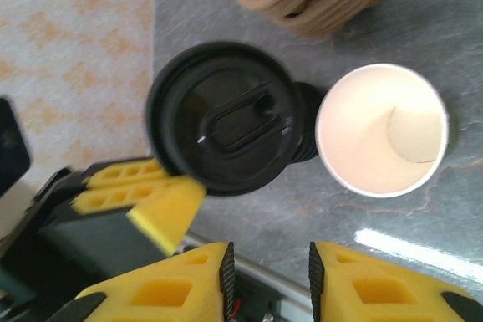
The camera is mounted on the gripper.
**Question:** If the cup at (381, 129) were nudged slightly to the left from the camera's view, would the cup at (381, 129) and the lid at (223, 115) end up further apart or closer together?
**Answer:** closer together

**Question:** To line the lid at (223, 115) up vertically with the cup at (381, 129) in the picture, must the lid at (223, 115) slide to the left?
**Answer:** no

